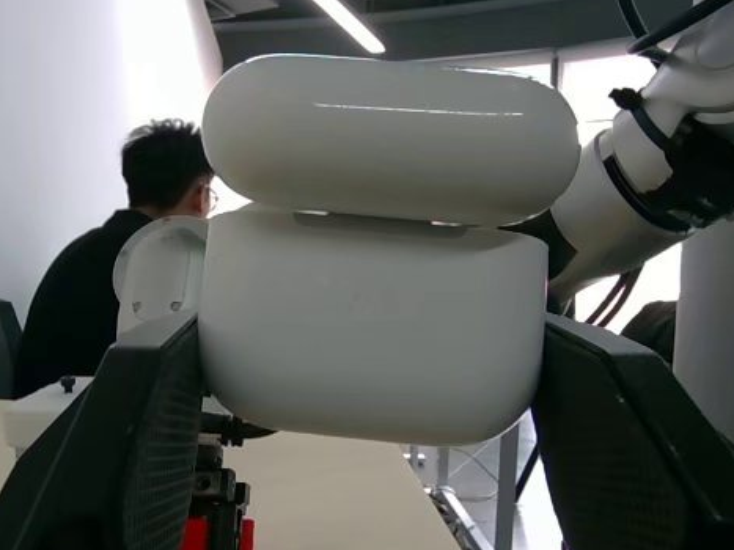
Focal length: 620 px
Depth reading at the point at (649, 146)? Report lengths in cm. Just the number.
28.7
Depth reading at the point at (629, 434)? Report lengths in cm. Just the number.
6.9
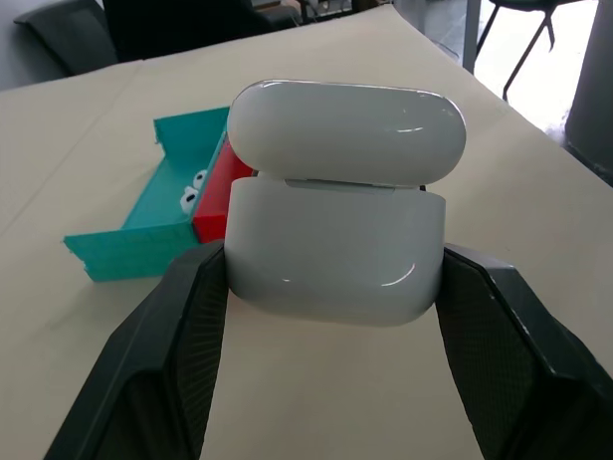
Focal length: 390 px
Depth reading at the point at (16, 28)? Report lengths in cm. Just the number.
89.3
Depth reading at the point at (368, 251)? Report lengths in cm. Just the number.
8.5
